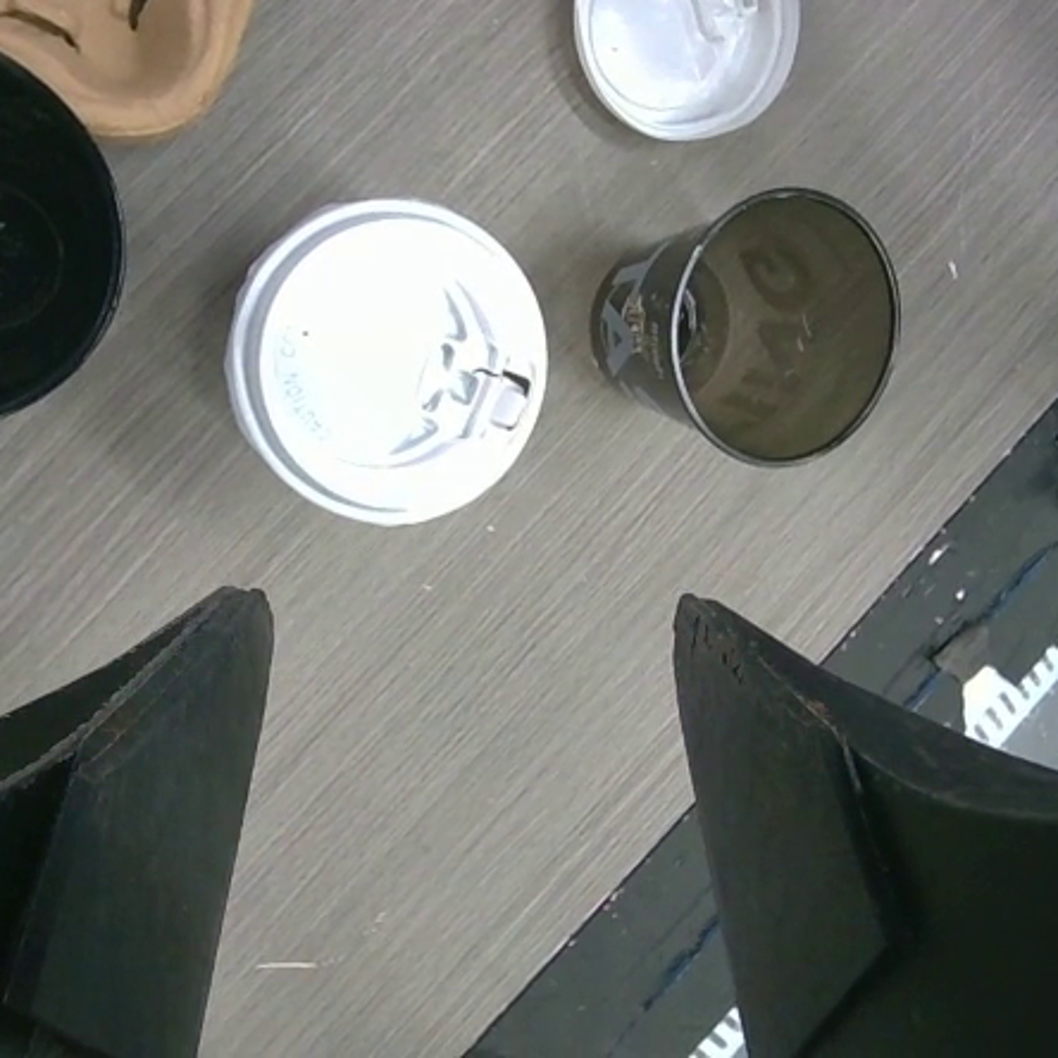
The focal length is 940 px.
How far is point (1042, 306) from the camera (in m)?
0.456
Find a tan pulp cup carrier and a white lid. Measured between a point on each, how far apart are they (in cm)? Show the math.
Tan pulp cup carrier: pixel (125, 8), depth ≈ 28.3 cm
White lid: pixel (384, 368), depth ≈ 25.4 cm
Offset in the image plane ≈ 14.1 cm
Depth offset = 28.3 - 25.4 = 2.9 cm
Total distance = √(offset in the image plane² + depth offset²) = √(14.1² + 2.9²) = 14.4 cm
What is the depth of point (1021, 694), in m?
0.497
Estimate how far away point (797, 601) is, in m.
0.439
